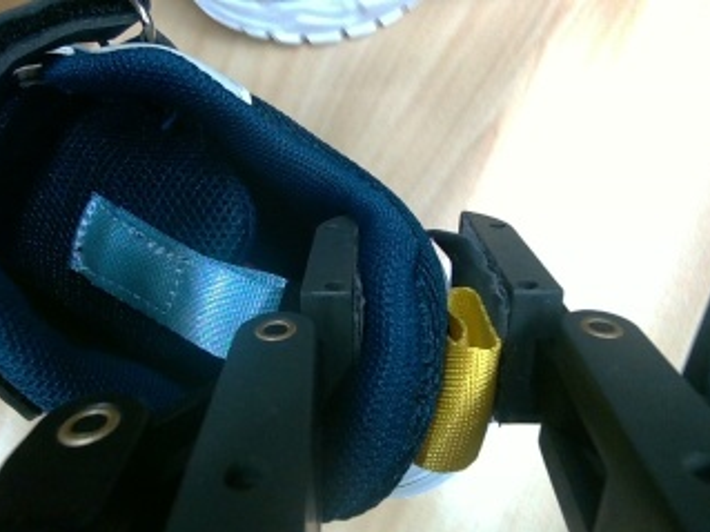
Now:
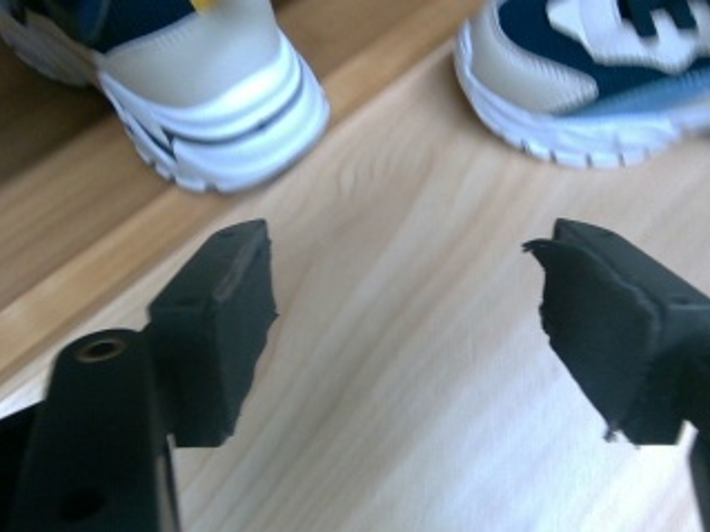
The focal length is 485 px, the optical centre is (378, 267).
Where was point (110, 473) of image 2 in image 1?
on the gripper
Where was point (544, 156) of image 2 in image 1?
[295, 41]
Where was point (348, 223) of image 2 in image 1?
hidden
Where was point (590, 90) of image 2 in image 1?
out of view
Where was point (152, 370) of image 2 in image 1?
on the gripper
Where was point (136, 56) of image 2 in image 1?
out of view
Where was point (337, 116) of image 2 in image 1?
hidden
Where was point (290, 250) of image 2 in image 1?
hidden
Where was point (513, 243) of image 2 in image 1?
hidden
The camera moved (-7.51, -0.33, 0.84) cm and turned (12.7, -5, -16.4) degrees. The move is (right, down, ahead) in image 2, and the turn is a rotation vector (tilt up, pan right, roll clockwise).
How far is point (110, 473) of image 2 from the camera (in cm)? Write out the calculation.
In image 1: it moves with the camera, so can't triangulate
Depth ≈ 5.2 cm
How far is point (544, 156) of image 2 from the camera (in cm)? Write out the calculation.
In image 1: (295, 41)
Lens distortion: small
With the camera's turn undone = (295, 41) rotated by (-12.7, 5, 16.4) degrees = (389, 154)
Parallax in x = 389 - 544 = -155 px
Pixels from centre = 389 - 378 = 11 px
Depth = (focal length * move right - pixels from centre * move ahead) / parallax = (485 * (-7.51) - 11 * 0.84) / (-155) = (-3642.35 - 9.24) / (-155) = -3651.59 / (-155) = 23.6 cm
